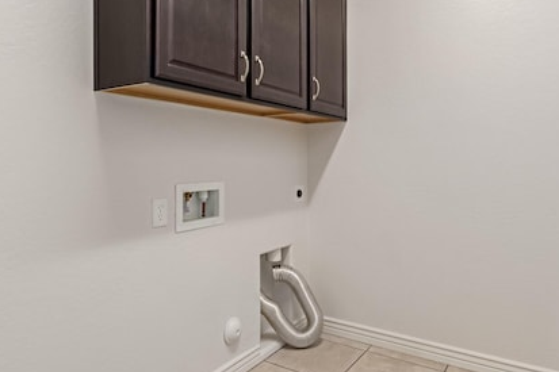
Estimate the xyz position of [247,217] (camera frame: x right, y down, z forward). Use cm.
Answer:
(-18, 16, 212)

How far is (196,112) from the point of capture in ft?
5.83

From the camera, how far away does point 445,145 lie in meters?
2.13

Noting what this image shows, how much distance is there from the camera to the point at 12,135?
1.16 meters

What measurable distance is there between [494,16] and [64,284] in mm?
2280

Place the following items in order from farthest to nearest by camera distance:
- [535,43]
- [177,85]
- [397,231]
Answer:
[397,231]
[535,43]
[177,85]

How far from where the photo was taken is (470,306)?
2154 millimetres

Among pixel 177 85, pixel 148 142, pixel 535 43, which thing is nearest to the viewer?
pixel 177 85

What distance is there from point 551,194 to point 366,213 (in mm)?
949

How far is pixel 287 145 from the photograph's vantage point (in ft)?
7.98

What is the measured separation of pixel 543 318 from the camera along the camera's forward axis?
6.45 feet

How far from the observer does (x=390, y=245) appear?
2358 mm

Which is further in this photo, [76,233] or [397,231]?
[397,231]

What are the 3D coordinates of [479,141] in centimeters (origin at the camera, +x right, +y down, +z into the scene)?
(105, -24, 203)

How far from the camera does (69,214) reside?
133 centimetres

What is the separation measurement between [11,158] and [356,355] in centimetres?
202

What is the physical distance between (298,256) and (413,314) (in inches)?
29.7

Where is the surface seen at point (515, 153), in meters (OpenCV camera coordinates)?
(1.18, -0.17, 1.95)

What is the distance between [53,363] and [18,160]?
2.22 ft

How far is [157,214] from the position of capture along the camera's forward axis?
1.62m

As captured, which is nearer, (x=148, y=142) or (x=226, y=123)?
(x=148, y=142)

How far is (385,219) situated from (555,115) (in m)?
1.01

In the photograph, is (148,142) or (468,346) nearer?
(148,142)
